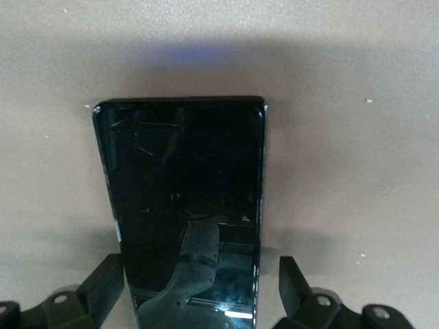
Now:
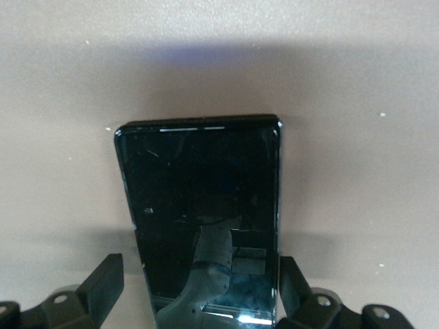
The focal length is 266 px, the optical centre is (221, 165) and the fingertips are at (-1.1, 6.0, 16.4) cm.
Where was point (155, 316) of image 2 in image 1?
[136, 309]
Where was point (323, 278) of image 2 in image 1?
[312, 274]
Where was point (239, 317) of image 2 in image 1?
[224, 311]
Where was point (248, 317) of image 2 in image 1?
[233, 311]
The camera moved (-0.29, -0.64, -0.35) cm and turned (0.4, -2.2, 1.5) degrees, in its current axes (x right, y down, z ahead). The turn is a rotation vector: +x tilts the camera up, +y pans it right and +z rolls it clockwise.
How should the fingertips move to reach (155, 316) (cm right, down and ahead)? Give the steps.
Same point in image 1: (136, 309)
Lens distortion: small
Without the rotation = (136, 309) rotated by (-0.4, 2.2, -1.5) degrees = (151, 312)
Parallax in x = 151 - 155 = -4 px, too small to triangulate
Depth by eye ≈ 15.2 cm
Right of the camera = (x - centre x) · depth / focal length = (155 - 221) · 15.2 / 266 = -3.8 cm
Down from the camera = (y - centre y) · depth / focal length = (316 - 165) · 15.2 / 266 = 8.6 cm
Offset = (right, down, depth) - fingertips = (-3.8, 8.6, 15.2) - (-1.1, 6.0, 16.4) = (-2.7, 2.6, -1.2) cm
If I closed now, would that point be between the fingertips? no
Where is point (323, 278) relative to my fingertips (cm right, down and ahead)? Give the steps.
Same point in image 1: (312, 274)
Lens distortion: small
Without the rotation = (312, 274) rotated by (-0.4, 2.2, -1.5) degrees = (327, 275)
Parallax in x = 327 - 323 = 4 px, too small to triangulate
Depth by eye ≈ 15.3 cm
Right of the camera = (x - centre x) · depth / focal length = (323 - 221) · 15.3 / 266 = 5.9 cm
Down from the camera = (y - centre y) · depth / focal length = (278 - 165) · 15.3 / 266 = 6.5 cm
Offset = (right, down, depth) - fingertips = (5.9, 6.5, 15.3) - (-1.1, 6.0, 16.4) = (7.0, 0.5, -1.1) cm
If I closed now, would that point be between the fingertips? no
